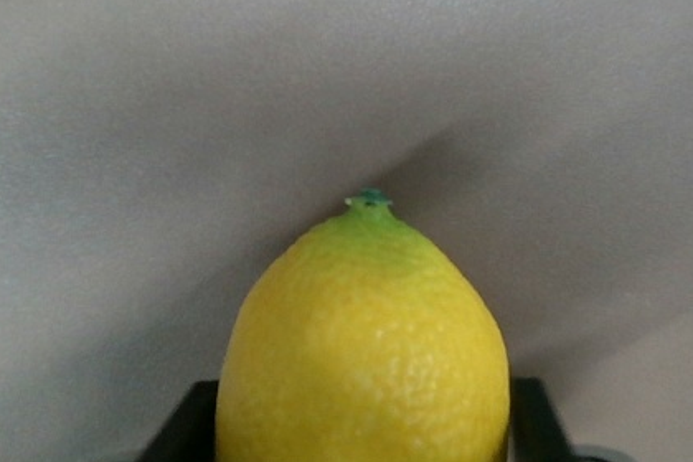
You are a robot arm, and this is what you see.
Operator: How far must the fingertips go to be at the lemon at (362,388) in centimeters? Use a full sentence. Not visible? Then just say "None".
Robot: The distance separating the lemon at (362,388) from the fingertips is 5.4cm.
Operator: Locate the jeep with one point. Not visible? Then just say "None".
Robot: None
